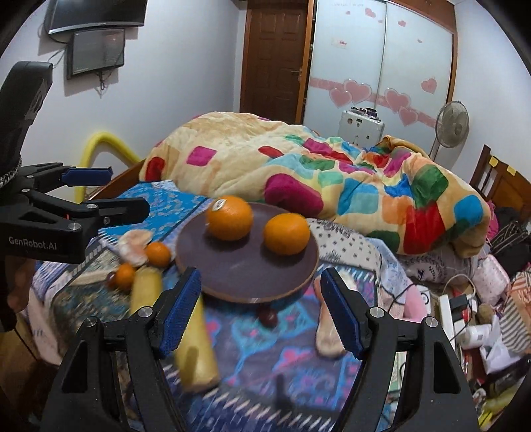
### how wide would u say the small orange @ 229,216 is
In m, please.
0.066

### The colourful blanket @ 388,192 or the brown plate, which one's closer?
brown plate

### distance camera the small orange @ 229,216
In m, please.
0.274

### Calculate the distance from the brown plate @ 240,272 to the small orange @ 229,216. In m, please.
0.075

